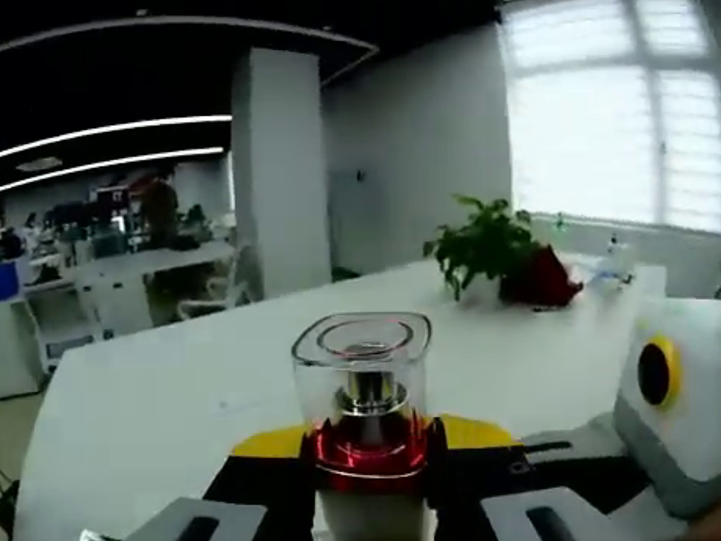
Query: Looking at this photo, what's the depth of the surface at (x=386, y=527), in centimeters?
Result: 9.0
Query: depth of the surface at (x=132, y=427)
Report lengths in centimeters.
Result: 49.2
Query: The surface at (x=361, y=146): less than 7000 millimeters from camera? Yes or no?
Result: yes
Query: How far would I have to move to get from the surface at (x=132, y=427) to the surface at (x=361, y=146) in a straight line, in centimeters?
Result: 357.1
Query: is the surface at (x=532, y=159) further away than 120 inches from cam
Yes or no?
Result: no
